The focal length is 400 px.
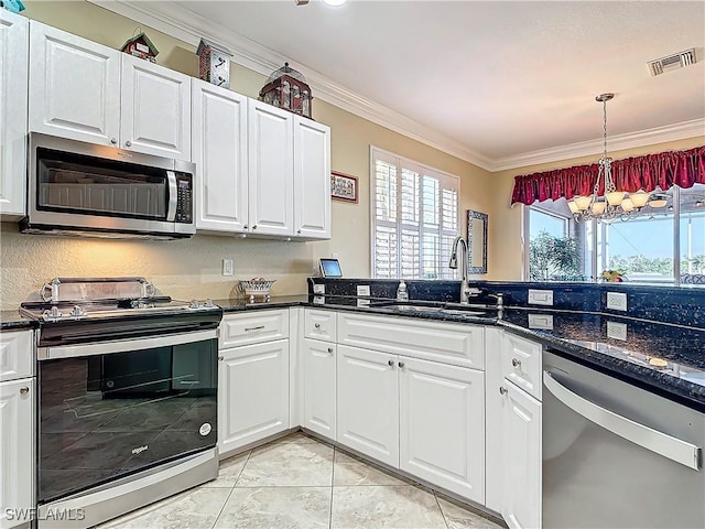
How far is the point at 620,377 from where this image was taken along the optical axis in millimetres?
1064

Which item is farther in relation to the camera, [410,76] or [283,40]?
[410,76]

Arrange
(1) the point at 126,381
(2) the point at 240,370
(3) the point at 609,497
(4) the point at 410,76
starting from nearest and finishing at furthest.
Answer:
(3) the point at 609,497, (1) the point at 126,381, (2) the point at 240,370, (4) the point at 410,76

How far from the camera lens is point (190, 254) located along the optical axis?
2.64 meters

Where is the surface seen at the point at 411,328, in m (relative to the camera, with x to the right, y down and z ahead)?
(0.30, 0.33, 2.06)

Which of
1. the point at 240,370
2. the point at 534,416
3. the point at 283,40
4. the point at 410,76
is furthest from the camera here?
the point at 410,76

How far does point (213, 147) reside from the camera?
2434 mm

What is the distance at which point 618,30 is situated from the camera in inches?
108

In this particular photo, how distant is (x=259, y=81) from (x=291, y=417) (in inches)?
96.5

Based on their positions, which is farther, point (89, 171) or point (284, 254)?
point (284, 254)

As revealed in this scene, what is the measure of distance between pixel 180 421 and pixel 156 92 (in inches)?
68.4

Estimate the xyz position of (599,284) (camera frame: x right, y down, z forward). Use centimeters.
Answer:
(121, 10, 198)

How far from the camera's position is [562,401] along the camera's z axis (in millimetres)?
1270

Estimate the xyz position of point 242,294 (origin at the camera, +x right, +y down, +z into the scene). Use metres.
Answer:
(-0.79, 0.22, 2.90)

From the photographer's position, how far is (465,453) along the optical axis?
185 centimetres

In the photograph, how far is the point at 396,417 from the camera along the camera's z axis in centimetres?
213

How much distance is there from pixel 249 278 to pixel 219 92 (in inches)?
49.7

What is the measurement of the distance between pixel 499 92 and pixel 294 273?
248 cm

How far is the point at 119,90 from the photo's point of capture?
2.05m

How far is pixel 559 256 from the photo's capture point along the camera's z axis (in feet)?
18.1

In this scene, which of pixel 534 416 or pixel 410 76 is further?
pixel 410 76

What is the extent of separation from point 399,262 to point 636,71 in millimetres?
2591

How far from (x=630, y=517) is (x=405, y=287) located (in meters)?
1.83
